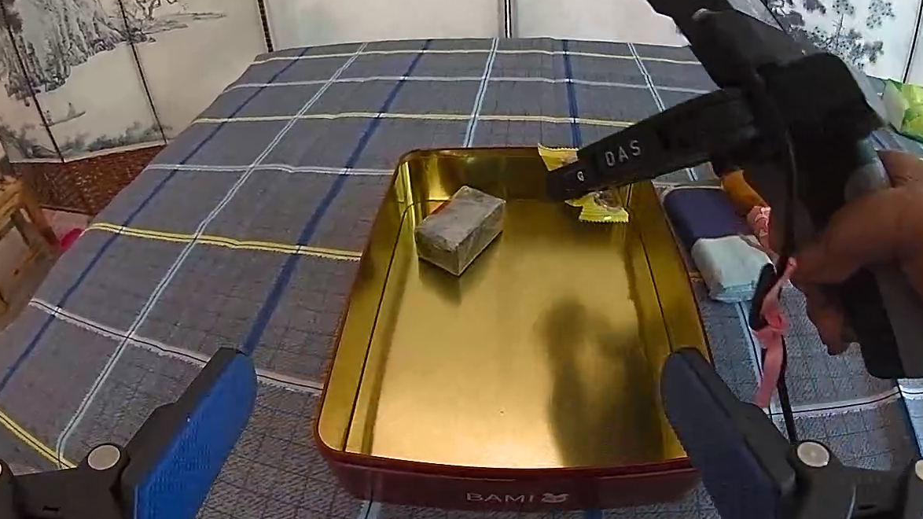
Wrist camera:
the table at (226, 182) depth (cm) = 43.5
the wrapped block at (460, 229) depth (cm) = 31.3
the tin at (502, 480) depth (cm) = 16.9
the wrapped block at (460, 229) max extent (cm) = 6.5
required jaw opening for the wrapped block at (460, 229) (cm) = 4.2
